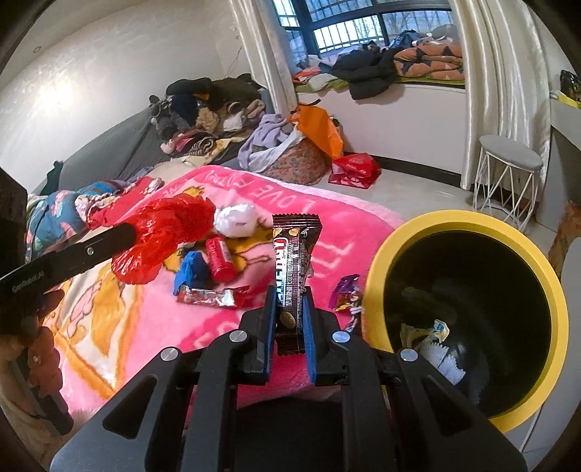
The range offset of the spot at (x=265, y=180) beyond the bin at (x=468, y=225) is three hundred millimetres.
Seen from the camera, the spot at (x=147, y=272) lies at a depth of one hundred twenty-three millimetres.
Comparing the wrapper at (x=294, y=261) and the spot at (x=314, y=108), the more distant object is the spot at (x=314, y=108).
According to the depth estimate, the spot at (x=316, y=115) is one thousand three hundred seventy-five millimetres from the camera.
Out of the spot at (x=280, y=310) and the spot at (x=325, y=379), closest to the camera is the spot at (x=325, y=379).
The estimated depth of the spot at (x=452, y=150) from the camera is one thousand twenty-one millimetres.
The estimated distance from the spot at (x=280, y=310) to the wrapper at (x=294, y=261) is twenty-seven millimetres.
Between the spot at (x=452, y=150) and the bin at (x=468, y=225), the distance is one thousand two hundred twenty-two millimetres.
